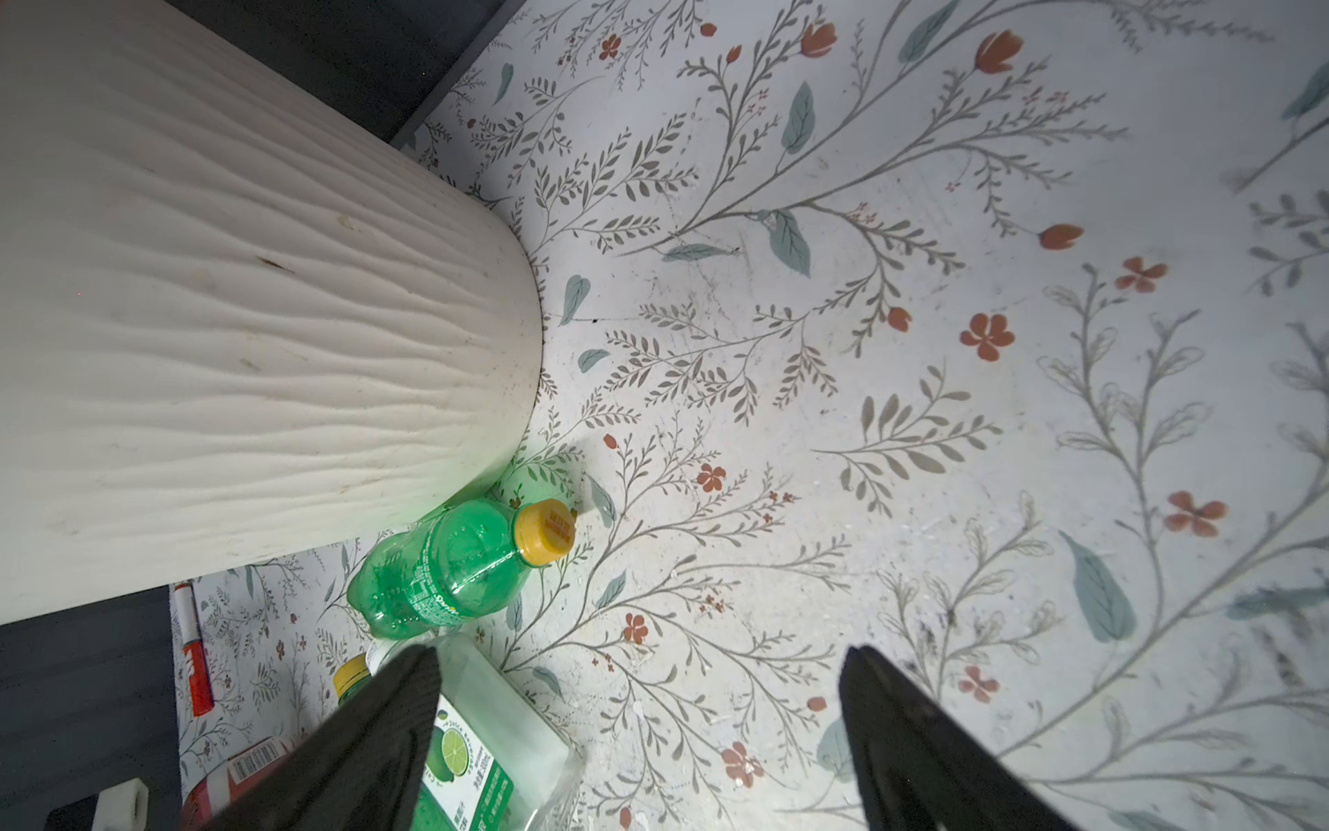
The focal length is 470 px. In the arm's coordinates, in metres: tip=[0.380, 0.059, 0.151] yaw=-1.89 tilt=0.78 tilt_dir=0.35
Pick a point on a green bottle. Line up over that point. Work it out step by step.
Green bottle: pixel (440, 575)
Going straight down, the gripper lands at: (794, 555)
Gap right in the picture ≈ -0.168 m
Gap up in the picture ≈ -0.014 m
Picture right, in the arm's axes = (cos(yaw), sin(yaw)) = (cos(-1.89), sin(-1.89)) = (-0.314, -0.949)
Picture up, in the arm's axes = (-sin(yaw), cos(yaw)) = (0.949, -0.314)
Move = gap right × picture right + gap up × picture up = -0.168 × (-0.314, -0.949) + (-0.014) × (0.949, -0.314) = (0.039, 0.164) m
Target = tip + move = (0.380, 0.059) + (0.039, 0.164) = (0.419, 0.223) m
Distance to move = √(0.039² + 0.164²) = 0.169 m
Already lined up (within 0.02 m)? 0.169 ≥ 0.02, so no
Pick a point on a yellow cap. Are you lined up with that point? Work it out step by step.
Yellow cap: pixel (547, 532)
Going straight down, the gripper lands at: (794, 555)
Gap right in the picture ≈ -0.113 m
Gap up in the picture ≈ 0.008 m
Picture right, in the arm's axes = (cos(yaw), sin(yaw)) = (cos(-1.89), sin(-1.89)) = (-0.314, -0.949)
Picture up, in the arm's axes = (-sin(yaw), cos(yaw)) = (0.949, -0.314)
Move = gap right × picture right + gap up × picture up = -0.113 × (-0.314, -0.949) + 0.008 × (0.949, -0.314) = (0.043, 0.105) m
Target = tip + move = (0.380, 0.059) + (0.043, 0.105) = (0.423, 0.164) m
Distance to move = √(0.043² + 0.105²) = 0.113 m
Lined up (within 0.02 m)? 0.113 ≥ 0.02, so no
